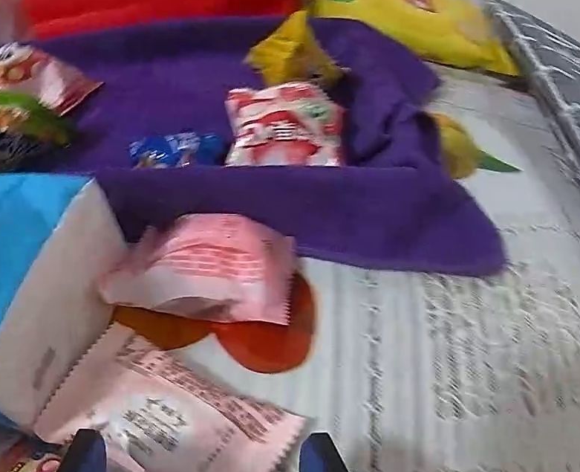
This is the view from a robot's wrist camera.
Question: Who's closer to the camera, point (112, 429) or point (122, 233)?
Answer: Point (112, 429).

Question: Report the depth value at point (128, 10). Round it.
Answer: Roughly 33 centimetres.

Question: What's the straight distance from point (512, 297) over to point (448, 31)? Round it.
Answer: Roughly 26 centimetres.

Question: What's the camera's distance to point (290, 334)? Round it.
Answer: Roughly 17 centimetres.

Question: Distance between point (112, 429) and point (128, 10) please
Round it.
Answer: Roughly 33 centimetres.

